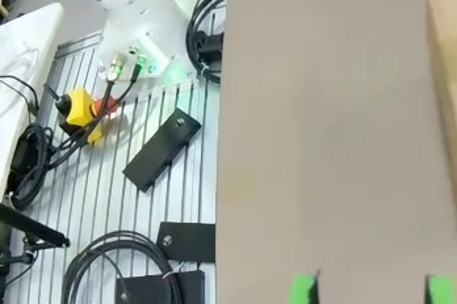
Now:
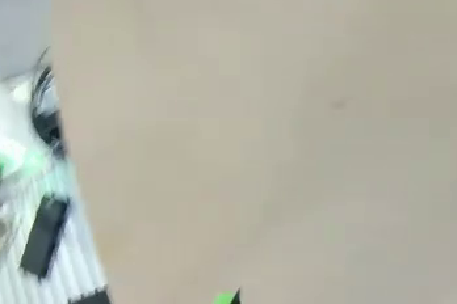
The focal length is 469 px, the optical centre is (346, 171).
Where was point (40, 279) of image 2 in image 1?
[141, 190]
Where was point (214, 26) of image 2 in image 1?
[410, 7]
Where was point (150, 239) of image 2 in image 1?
[275, 196]
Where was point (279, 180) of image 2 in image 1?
[430, 187]
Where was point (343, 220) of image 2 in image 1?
out of view
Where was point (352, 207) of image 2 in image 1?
out of view
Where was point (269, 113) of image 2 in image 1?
hidden
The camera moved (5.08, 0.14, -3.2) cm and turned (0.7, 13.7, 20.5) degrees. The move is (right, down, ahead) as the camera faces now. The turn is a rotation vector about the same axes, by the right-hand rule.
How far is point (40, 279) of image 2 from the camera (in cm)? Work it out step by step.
Match in image 1: (141, 190)
Lens distortion: too large to triangulate
Estimated depth ≈ 66.9 cm
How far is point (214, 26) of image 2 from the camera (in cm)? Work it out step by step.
Match in image 1: (410, 7)
Lens distortion: too large to triangulate
Estimated depth ≈ 63.9 cm
